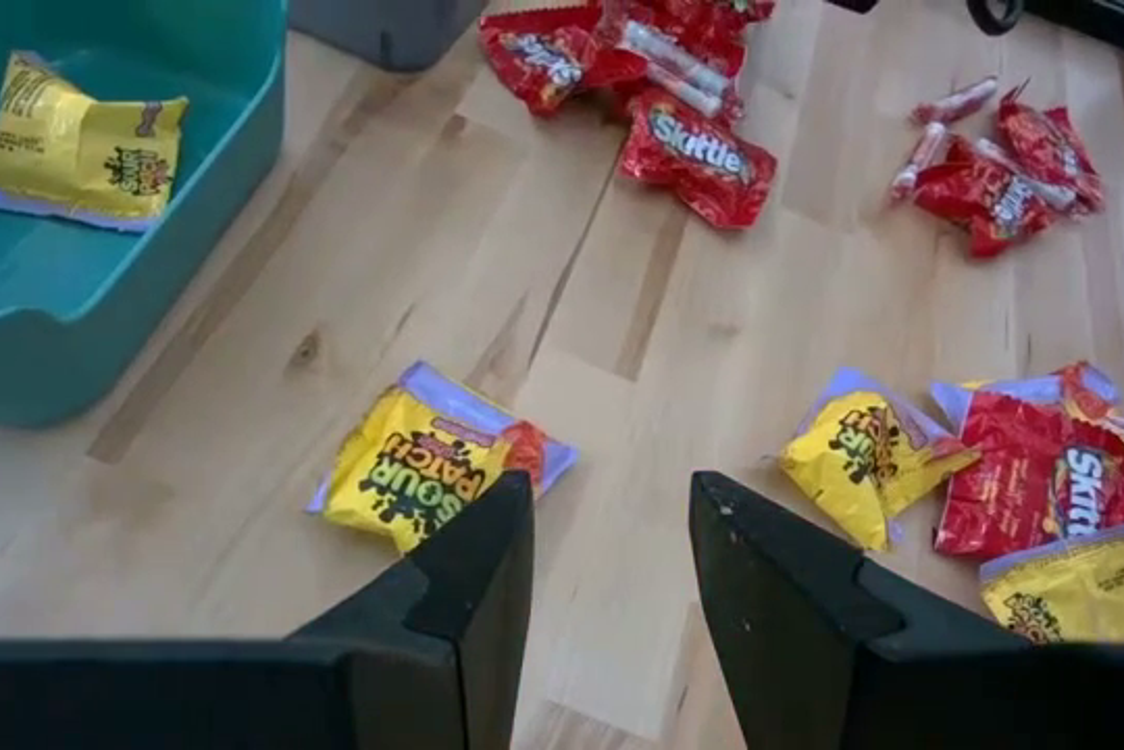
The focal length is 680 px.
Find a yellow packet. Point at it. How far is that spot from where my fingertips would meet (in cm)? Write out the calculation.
Where the fingertips would meet: at (616, 499), depth ≈ 11.0 cm
Yellow packet: at (73, 157), depth ≈ 26.0 cm
Ahead = object depth - fingertip depth = 26.0 - 11.0 = 15.0 cm
Right of the fingertips ≈ -19.7 cm
Down from the fingertips ≈ -10.6 cm
Total distance = √(ahead² + right² + down²) = √(15.0² + (-19.7)² + (-10.6)²) = 26.9 cm
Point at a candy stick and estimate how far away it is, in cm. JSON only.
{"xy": [952, 107], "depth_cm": 40.8}
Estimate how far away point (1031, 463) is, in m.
0.271
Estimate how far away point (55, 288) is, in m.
0.255
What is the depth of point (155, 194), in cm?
27.4
